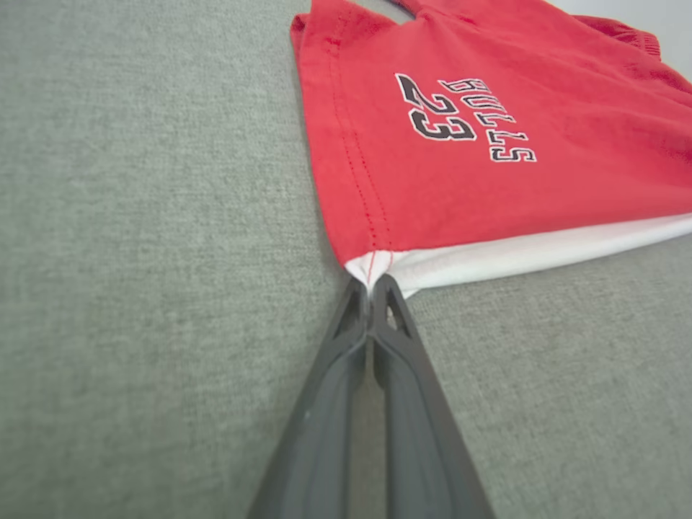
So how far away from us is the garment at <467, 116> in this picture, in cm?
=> 14.6
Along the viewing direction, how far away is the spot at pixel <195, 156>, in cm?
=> 10.3
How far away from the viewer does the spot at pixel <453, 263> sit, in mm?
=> 111
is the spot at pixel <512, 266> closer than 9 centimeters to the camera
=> nope
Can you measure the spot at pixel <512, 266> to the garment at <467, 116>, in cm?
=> 6.9
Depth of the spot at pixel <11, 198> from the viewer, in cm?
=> 8.4
